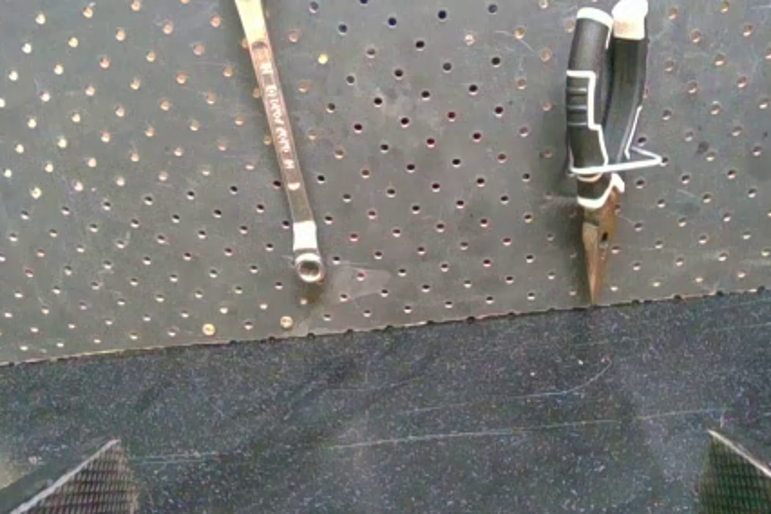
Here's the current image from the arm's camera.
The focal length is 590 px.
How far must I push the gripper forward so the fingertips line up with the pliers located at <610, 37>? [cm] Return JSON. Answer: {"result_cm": 23.8}
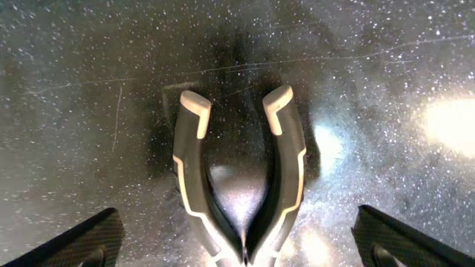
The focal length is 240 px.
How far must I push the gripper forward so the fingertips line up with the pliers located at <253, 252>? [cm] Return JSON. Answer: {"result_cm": 0.8}
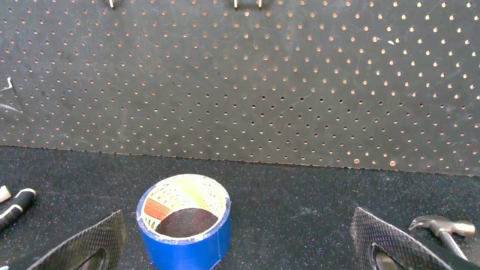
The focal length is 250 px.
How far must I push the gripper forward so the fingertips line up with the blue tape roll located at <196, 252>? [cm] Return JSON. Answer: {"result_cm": 7.1}
